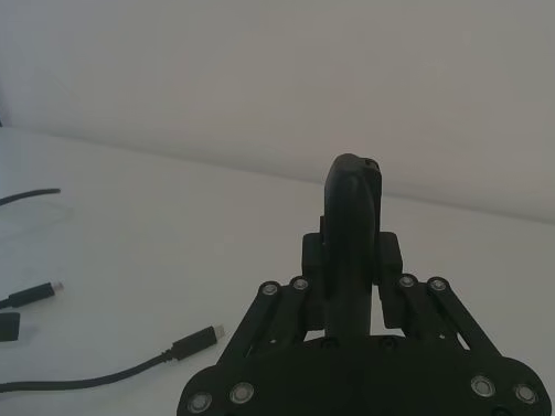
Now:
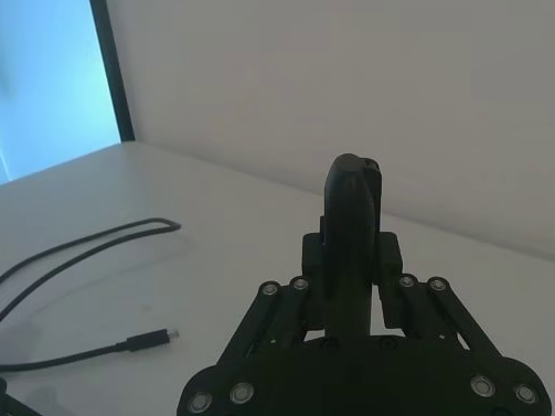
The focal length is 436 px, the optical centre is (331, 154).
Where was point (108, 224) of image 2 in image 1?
out of view
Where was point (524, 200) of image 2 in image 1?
[374, 151]
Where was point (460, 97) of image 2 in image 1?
[316, 66]
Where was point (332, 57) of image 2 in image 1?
[203, 34]
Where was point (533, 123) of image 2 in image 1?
[375, 85]
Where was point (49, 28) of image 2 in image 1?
out of view
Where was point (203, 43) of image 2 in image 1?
[72, 22]
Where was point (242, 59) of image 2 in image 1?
[114, 37]
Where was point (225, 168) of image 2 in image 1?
[106, 146]
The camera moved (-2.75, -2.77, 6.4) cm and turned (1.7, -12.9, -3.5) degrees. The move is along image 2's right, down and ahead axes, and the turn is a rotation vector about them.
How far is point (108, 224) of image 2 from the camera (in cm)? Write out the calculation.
Match in image 1: out of view, so can't triangulate
Estimated depth ≈ 49.1 cm
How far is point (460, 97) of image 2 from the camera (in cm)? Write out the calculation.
Match in image 1: (316, 66)
Lens distortion: small
Corrected for the turn = (316, 66) rotated by (-1.7, 12.9, 3.5) degrees = (420, 80)
Parallax in x = 420 - 460 = -40 px
Pixels from centre = 420 - 331 = 89 px
Depth = (focal length · move right - pixels from centre · move ahead) / parallax = (436 · (-2.75) - 89 · 6.4) / (-40) = (-1199 - 569.6) / (-40) = -1768.6 / (-40) = 44.2 cm
